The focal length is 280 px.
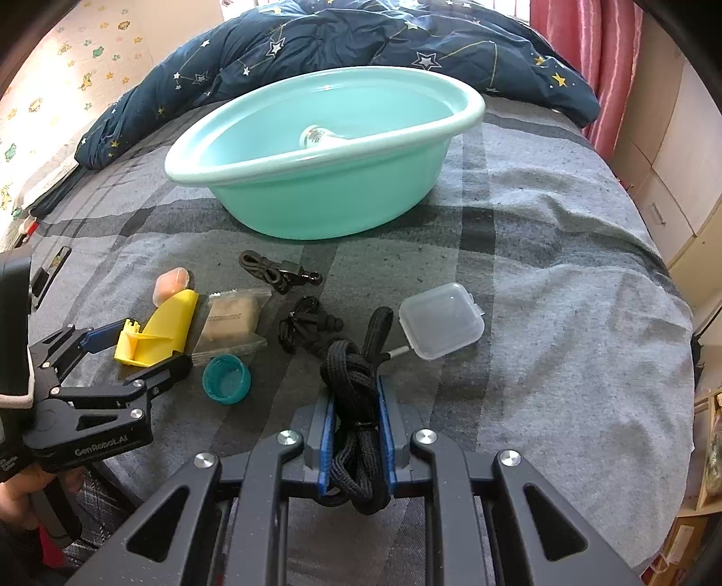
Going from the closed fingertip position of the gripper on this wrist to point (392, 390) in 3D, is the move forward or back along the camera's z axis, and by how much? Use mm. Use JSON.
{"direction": "back", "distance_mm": 24}

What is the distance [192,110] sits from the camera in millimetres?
561

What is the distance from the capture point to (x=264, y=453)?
0.231 feet

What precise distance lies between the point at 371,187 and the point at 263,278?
0.098 metres

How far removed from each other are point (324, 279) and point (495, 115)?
416 millimetres

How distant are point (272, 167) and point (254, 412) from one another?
132mm

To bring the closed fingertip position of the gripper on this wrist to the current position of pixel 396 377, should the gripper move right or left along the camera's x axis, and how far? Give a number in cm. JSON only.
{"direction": "right", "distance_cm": 2.1}

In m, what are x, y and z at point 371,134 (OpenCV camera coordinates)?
(0.017, -0.211, 0.279)

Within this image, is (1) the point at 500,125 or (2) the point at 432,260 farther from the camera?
(1) the point at 500,125

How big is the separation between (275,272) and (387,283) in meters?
0.076

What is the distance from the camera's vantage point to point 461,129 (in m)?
0.121

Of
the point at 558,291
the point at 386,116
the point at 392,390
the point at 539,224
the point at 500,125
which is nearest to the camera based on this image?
the point at 392,390

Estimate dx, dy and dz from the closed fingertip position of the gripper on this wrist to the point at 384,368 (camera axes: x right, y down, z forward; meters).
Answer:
(0.015, -0.005, 0.023)

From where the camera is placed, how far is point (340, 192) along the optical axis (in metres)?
0.153

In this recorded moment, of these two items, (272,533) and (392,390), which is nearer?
(272,533)

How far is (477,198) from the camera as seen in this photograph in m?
0.217

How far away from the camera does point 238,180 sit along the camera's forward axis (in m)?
0.116

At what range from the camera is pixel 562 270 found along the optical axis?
168 millimetres

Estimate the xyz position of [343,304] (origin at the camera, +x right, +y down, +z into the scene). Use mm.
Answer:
(-8, -5, 180)

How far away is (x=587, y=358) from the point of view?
130 mm

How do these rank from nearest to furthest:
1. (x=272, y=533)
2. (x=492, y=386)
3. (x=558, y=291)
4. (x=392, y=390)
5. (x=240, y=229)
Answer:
(x=272, y=533), (x=392, y=390), (x=492, y=386), (x=558, y=291), (x=240, y=229)

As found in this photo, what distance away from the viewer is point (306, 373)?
157mm

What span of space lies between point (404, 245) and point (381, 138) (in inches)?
3.71

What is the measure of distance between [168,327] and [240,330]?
0.069m

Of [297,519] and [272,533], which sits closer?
[272,533]

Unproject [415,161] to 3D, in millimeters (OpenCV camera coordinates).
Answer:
(36, -92, 148)

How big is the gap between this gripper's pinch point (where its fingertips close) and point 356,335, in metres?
0.045
